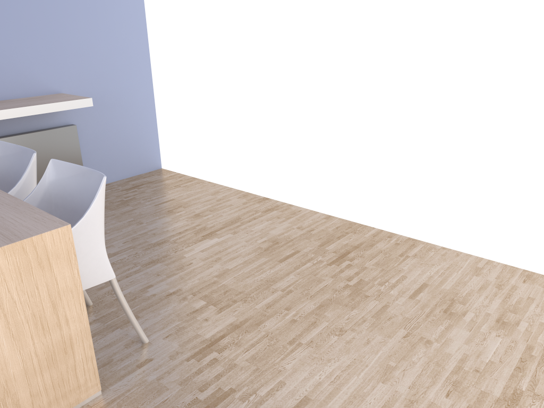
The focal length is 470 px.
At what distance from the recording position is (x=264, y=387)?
72.7 inches

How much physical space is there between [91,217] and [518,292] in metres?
2.12

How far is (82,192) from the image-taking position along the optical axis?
6.71 ft

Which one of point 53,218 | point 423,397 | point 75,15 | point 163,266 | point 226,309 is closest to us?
point 53,218

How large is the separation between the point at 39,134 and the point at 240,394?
2.80 metres

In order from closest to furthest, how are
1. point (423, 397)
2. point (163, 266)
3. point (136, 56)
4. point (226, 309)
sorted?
point (423, 397) < point (226, 309) < point (163, 266) < point (136, 56)

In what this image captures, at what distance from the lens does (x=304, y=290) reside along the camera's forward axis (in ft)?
8.23

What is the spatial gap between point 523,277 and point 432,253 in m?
0.50

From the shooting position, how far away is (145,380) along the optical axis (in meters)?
1.89

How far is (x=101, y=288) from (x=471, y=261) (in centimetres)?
212

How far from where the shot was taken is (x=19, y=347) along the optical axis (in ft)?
5.02

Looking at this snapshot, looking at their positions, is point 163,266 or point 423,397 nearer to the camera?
point 423,397

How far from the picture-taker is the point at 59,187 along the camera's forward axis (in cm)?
209

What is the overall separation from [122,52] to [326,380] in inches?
133

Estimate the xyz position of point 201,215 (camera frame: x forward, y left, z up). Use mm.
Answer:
(3520, 530, -89)

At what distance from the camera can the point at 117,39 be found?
4054 millimetres

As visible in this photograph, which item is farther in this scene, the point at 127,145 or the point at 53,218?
the point at 127,145

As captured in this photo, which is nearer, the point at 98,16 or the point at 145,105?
the point at 98,16

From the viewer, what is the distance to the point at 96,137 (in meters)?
4.10

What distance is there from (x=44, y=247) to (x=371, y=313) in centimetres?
150

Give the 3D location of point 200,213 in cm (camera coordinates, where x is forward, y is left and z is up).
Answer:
(357, 55, -7)

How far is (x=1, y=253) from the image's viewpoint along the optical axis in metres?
1.42

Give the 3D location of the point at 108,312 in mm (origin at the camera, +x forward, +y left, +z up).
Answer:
(2350, 818, -542)
